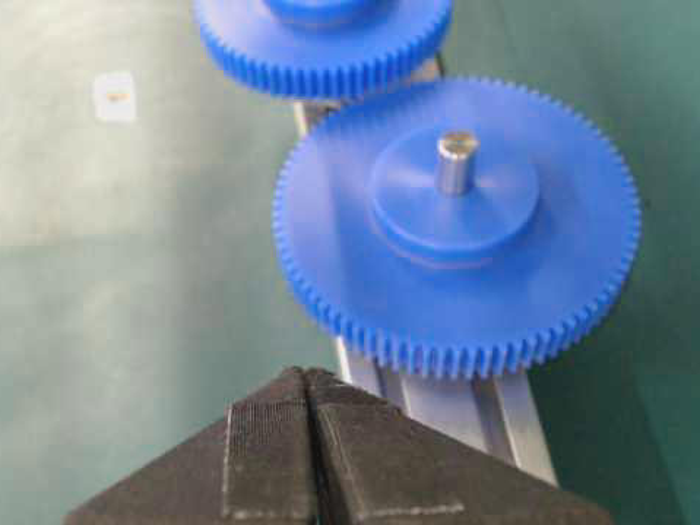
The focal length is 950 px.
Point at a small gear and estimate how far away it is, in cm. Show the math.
Pixel: (480, 281)
Opposite edges: (275, 228), (639, 228)
Span in the image = 639 - 275 = 364 px
Actual span ~ 12.2 cm
Distance from the camera = focal length * actual span / span in the image = 950 * 12.2 / 364 = 31.8 cm
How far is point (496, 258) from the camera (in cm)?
31.4
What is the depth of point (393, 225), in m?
0.31
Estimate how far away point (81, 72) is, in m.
0.47
